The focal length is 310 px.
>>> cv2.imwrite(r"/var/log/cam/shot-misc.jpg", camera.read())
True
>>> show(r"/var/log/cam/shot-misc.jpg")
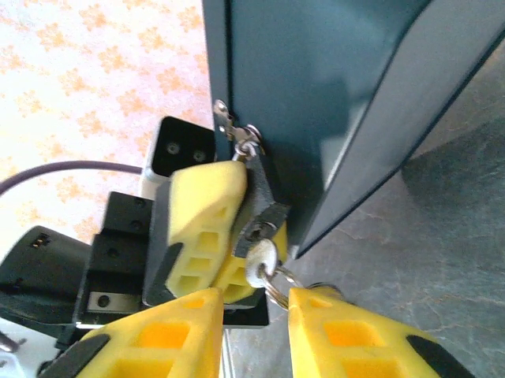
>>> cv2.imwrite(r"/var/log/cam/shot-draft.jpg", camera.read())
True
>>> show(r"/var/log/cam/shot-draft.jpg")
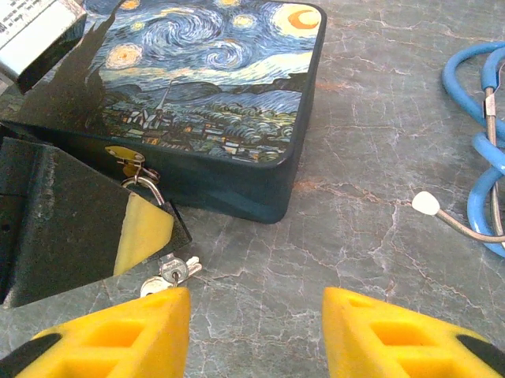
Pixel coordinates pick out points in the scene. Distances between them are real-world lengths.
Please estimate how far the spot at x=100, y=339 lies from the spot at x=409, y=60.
0.303 meters
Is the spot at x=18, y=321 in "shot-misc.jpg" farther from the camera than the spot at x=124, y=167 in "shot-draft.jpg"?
yes
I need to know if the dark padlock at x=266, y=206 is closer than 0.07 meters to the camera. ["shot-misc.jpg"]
no
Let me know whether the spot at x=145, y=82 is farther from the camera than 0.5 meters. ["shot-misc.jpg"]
yes
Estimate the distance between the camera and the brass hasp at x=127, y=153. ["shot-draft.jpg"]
0.162 meters
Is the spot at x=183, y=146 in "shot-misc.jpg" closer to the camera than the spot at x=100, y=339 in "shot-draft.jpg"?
no
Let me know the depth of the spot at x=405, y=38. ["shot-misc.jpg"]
0.069 meters
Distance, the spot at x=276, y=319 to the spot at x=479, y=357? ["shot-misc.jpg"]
0.288 meters
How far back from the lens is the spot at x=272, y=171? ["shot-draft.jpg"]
0.146 meters
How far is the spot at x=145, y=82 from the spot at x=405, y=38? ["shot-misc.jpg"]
0.672 meters
